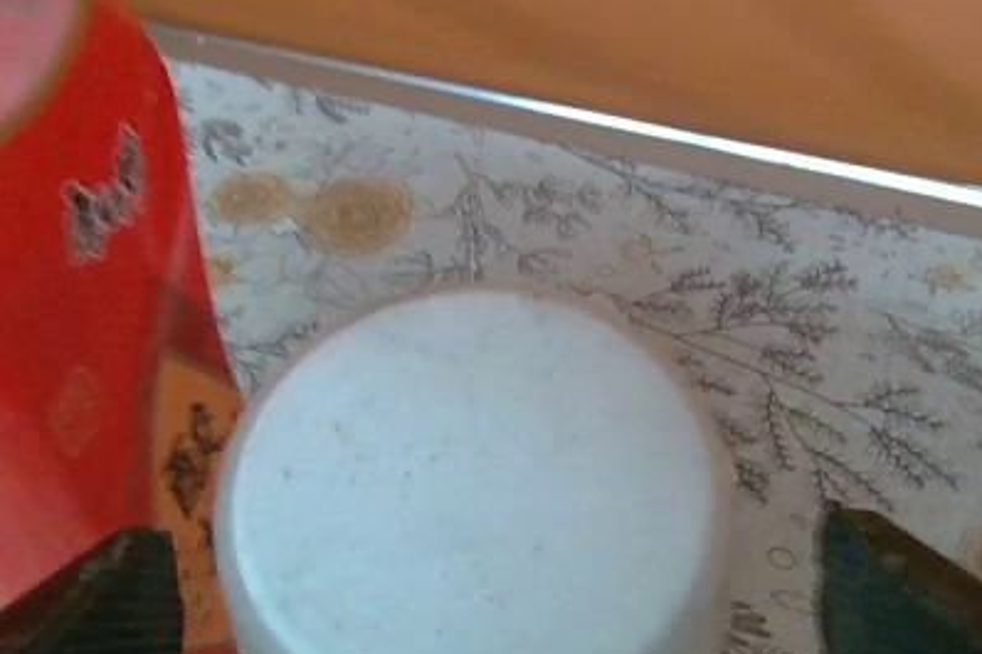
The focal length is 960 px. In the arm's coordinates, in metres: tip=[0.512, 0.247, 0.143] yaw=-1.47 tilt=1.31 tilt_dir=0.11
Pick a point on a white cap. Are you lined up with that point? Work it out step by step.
White cap: at (477, 494)
Spot straight below the gripper: (497, 565)
Gap right in the image ≈ -0.001 m
Gap up in the image ≈ -0.011 m, after correcting for the viewing angle (in raw pixels, the point is above the landing spot)
Image right, in the arm's axes = (cos(yaw), sin(yaw)) = (cos(-1.47), sin(-1.47)) = (0.101, -0.995)
Image up, in the arm's axes = (-sin(yaw), cos(yaw)) = (0.995, 0.101)
Move = gap right × image right + gap up × image up = -0.001 × (0.101, -0.995) + (-0.011) × (0.995, 0.101) = (-0.011, 0.000) m
Target = tip + move = (0.512, 0.247) + (-0.011, 0.000) = (0.501, 0.247) m
Distance to move = √((-0.011)² + 0.000²) = 0.011 m
Lined up (within 0.02 m)? 0.011 < 0.02, so yes
